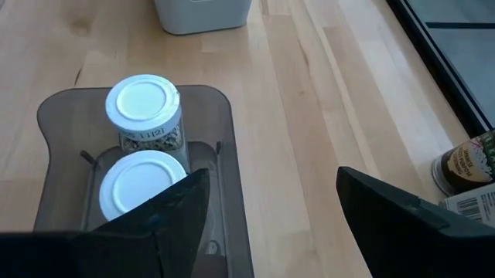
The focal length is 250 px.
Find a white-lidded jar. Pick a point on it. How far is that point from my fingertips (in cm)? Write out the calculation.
Where the fingertips would meet: at (270, 181), depth ≈ 10.9 cm
White-lidded jar: at (143, 97), depth ≈ 15.7 cm
Ahead = object depth - fingertip depth = 15.7 - 10.9 = 4.8 cm
Right of the fingertips ≈ -7.5 cm
Down from the fingertips ≈ -4.4 cm
Total distance = √(ahead² + right² + down²) = √(4.8² + (-7.5)² + (-4.4)²) = 9.9 cm
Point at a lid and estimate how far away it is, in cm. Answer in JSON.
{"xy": [147, 172], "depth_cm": 13.4}
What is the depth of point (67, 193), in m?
0.228
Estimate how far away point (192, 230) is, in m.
0.084
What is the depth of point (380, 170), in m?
0.283
